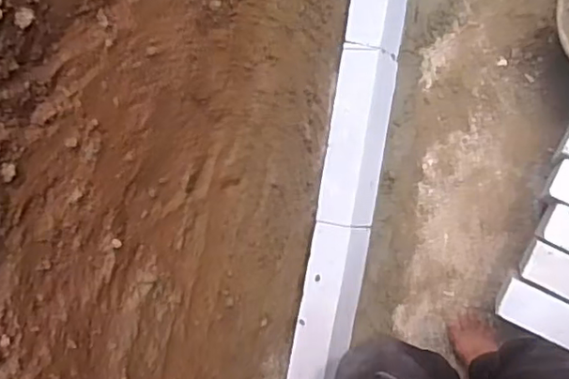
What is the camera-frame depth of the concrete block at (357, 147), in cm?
128.2
